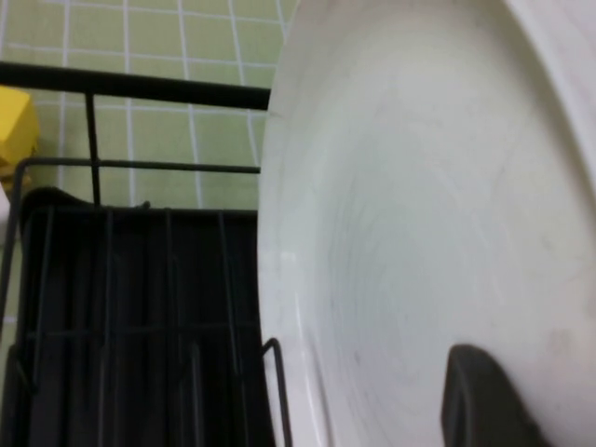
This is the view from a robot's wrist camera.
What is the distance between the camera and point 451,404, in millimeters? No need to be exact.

110 mm.

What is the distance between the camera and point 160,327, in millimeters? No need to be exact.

294 mm.

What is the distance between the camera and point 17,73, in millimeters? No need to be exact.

221 mm.

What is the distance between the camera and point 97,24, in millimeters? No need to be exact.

411 mm.

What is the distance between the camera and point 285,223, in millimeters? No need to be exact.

231 mm.

